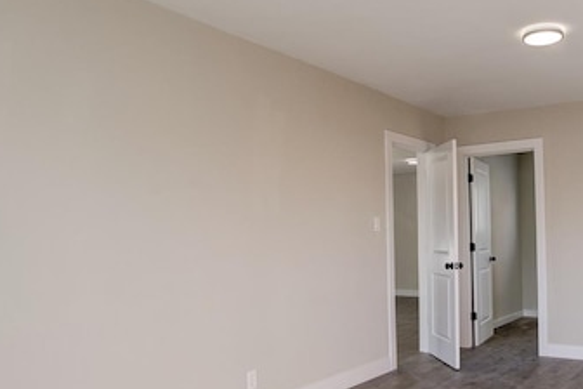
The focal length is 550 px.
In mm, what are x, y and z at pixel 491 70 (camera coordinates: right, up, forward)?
(1546, 957, 4166)

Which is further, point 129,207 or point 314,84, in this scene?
point 314,84

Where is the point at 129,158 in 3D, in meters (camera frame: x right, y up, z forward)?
(-0.81, 0.17, 3.10)

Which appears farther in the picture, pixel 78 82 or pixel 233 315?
pixel 233 315

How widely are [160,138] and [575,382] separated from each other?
354 cm

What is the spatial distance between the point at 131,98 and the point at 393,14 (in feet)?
4.94

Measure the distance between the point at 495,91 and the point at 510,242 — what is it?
9.95 ft

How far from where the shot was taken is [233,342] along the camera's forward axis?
3.49m

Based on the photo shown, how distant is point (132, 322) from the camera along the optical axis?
3.02m

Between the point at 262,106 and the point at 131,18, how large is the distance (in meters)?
0.97

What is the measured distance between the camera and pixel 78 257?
2.85 meters

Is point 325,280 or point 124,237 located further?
point 325,280

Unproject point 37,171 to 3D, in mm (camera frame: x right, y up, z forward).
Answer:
(-1113, 90, 2763)

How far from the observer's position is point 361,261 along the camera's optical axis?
461 centimetres

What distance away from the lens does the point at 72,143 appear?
2887 mm

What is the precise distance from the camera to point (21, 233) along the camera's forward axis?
268cm

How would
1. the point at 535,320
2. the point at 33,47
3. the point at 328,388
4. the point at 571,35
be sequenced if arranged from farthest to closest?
the point at 535,320 → the point at 328,388 → the point at 571,35 → the point at 33,47

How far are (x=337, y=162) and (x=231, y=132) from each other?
1098 mm

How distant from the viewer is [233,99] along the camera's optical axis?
366 centimetres

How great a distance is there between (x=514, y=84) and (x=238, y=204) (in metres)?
2.57

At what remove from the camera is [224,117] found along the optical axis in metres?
3.59

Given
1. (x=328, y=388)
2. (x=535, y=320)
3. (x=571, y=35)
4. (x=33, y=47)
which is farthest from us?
(x=535, y=320)

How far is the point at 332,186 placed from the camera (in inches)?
172
